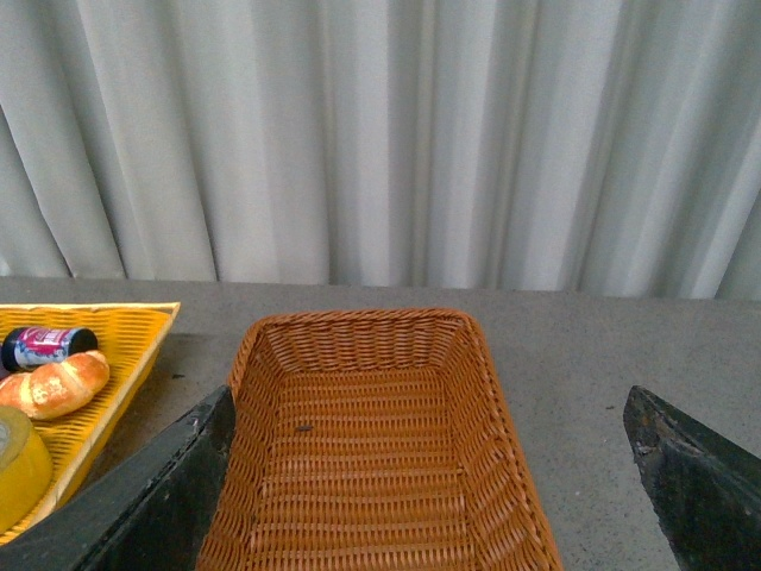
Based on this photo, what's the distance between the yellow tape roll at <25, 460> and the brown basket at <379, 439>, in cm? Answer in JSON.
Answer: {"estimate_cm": 28.6}
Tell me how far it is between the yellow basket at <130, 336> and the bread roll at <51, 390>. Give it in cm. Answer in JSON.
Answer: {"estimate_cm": 11.6}
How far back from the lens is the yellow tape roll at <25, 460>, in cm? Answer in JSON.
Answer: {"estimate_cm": 36.5}
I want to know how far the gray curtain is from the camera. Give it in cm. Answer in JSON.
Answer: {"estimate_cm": 60.0}
